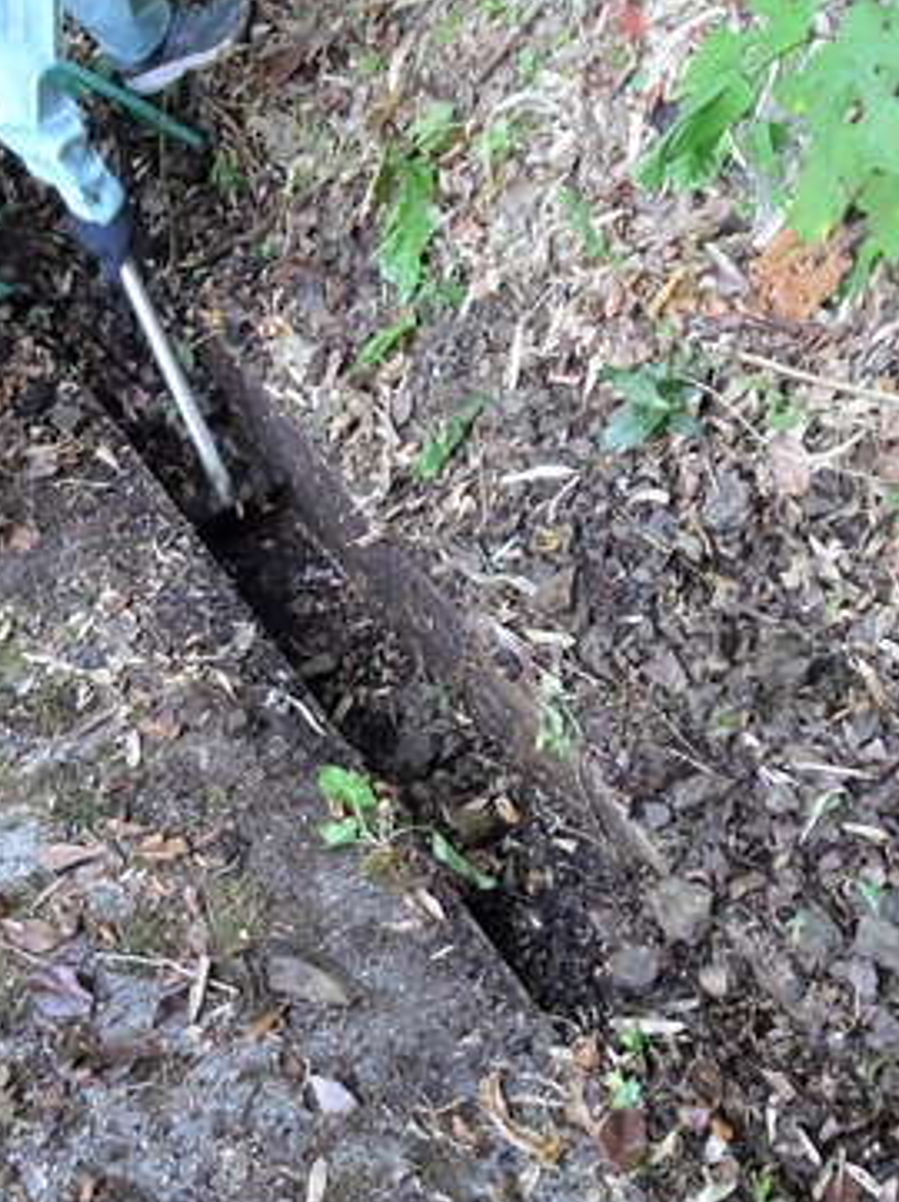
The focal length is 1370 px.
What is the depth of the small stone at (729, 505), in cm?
265.8
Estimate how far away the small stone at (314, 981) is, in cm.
230.3
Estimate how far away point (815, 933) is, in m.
2.301
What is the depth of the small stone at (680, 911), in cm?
240.2
